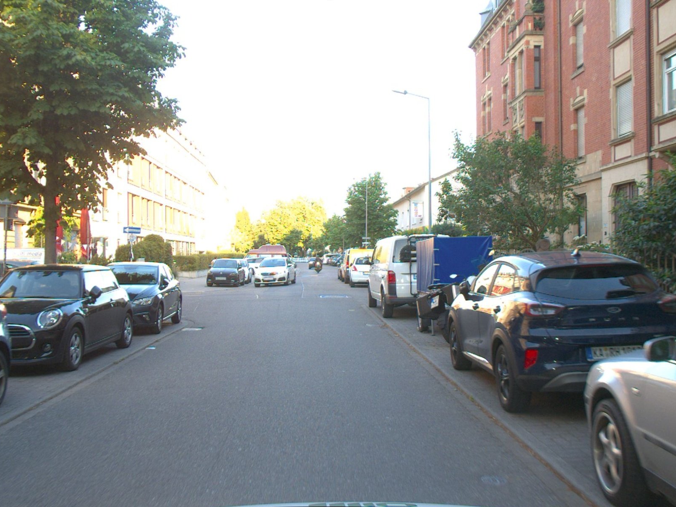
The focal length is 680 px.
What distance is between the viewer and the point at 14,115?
13.1m

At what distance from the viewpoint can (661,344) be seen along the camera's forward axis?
11.9ft

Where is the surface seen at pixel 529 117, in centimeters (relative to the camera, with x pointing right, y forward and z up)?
(923, 3305, 625)

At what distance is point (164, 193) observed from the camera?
7120 cm

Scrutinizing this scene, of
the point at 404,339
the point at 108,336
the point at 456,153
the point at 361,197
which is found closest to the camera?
the point at 108,336

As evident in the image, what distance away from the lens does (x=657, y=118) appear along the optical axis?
2174cm

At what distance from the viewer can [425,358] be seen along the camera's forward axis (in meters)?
10.6

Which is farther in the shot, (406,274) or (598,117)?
(598,117)

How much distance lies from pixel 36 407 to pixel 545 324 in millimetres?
5309

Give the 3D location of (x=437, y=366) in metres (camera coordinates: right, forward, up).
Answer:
(1.43, 9.85, -1.54)

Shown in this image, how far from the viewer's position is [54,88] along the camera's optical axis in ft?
40.6

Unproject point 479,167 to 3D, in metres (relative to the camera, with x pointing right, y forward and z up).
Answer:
(4.28, 20.61, 2.47)

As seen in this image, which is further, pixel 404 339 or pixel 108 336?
pixel 404 339

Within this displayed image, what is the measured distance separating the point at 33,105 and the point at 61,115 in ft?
2.55

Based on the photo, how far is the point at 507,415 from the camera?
659 cm

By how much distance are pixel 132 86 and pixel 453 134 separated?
373 inches

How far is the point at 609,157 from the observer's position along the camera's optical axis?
26.5 meters

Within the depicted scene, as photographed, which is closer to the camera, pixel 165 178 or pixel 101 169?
pixel 101 169

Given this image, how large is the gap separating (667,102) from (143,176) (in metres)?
50.2

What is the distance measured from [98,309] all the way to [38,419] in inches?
148

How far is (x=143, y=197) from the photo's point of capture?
205 feet

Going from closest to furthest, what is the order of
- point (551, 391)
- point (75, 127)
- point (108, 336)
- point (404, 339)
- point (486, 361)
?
1. point (551, 391)
2. point (486, 361)
3. point (108, 336)
4. point (404, 339)
5. point (75, 127)

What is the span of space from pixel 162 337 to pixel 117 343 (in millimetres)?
2185
